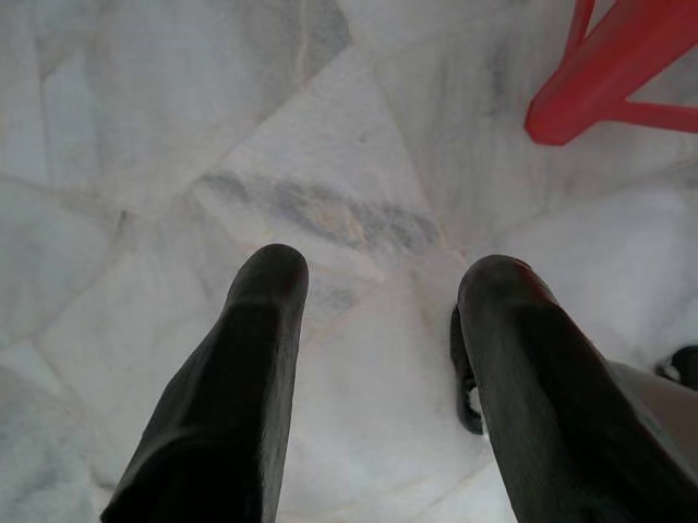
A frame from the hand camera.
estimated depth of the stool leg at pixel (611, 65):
0.46 m.
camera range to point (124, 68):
0.79 m.
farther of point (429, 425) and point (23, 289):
Point (23, 289).
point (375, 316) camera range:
0.69 m.
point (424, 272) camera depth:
0.68 m.
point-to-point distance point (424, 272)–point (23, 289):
0.74 m.
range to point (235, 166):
0.73 m.
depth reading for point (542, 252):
0.65 m.
